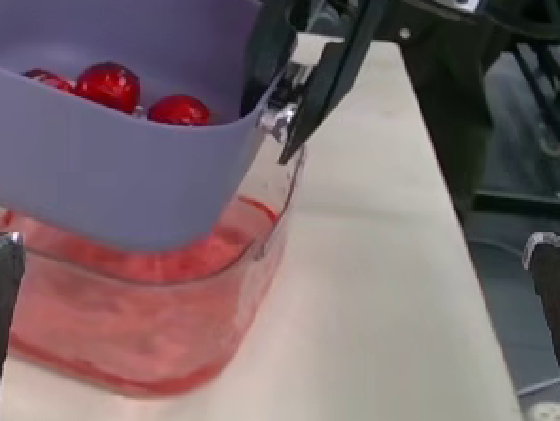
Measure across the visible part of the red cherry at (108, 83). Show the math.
Actual span ≈ 2.8 cm
Edge pixels: (82, 74), (139, 94)
Apparent span = √((139 - 82)² + (94 - 74)²) = 60 px
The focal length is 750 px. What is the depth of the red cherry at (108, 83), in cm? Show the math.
Distance = focal length × actual span / apparent span = 750 × 2.8 / 60 = 35.0 cm
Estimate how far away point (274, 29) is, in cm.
28.8
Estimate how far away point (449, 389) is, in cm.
33.7
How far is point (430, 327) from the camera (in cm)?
36.8
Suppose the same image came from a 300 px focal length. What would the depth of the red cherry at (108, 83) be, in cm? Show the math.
Distance = focal length × actual span / apparent span = 300 × 2.8 / 60 = 14.0 cm
